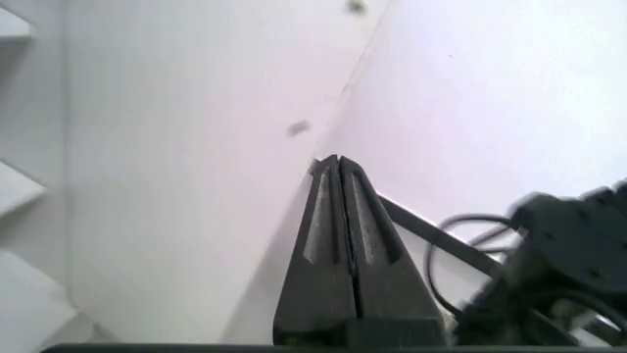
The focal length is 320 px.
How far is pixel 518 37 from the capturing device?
0.474m
